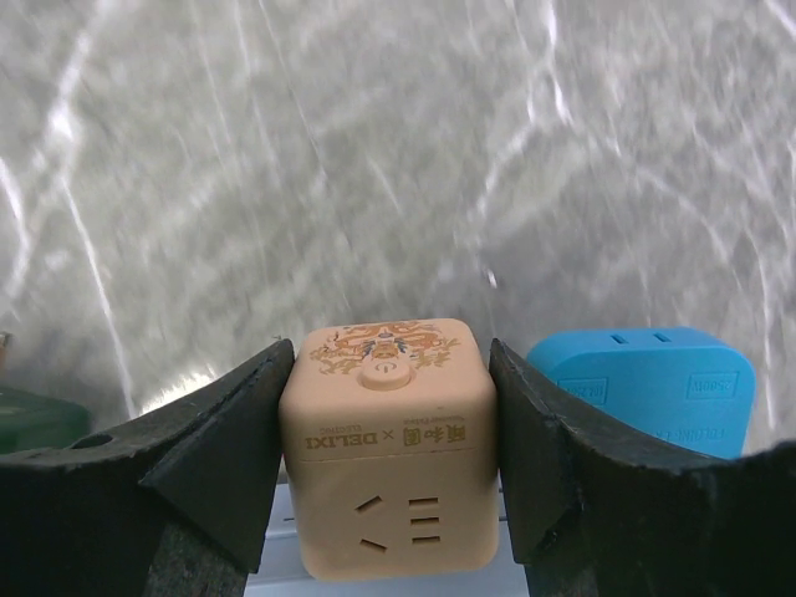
the tan cube plug grip opening: 5.4 cm.
shallower of the tan cube plug and the pale blue power strip: The tan cube plug.
measured distance the pale blue power strip @ 680,386 to the tan cube plug @ 388,407: 9.5 cm.
